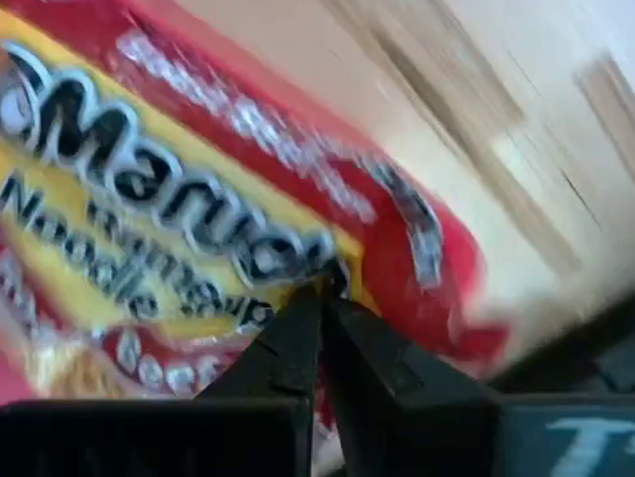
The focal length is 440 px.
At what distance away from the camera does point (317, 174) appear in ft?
0.337

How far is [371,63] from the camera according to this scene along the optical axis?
142 mm

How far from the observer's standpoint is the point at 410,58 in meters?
0.142

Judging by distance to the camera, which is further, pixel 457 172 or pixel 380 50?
pixel 457 172

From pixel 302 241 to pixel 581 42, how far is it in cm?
11.2

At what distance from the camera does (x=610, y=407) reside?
0.122 ft

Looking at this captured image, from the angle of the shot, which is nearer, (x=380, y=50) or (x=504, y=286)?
(x=380, y=50)

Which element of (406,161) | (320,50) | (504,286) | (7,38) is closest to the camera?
(7,38)

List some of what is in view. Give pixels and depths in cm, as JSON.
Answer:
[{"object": "red packet", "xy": [181, 251], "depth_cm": 10.6}]

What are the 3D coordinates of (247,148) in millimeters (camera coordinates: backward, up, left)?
(-99, 20, 16)

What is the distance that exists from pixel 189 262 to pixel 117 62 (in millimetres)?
48

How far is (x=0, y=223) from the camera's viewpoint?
10.4 cm

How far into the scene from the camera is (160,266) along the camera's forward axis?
108 mm

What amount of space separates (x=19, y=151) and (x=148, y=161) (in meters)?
0.031

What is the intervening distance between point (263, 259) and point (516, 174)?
0.105 metres

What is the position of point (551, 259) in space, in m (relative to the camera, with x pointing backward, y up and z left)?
(-0.182, -0.009, -0.093)

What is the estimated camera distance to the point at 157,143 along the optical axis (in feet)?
0.314

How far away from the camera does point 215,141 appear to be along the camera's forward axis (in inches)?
3.83
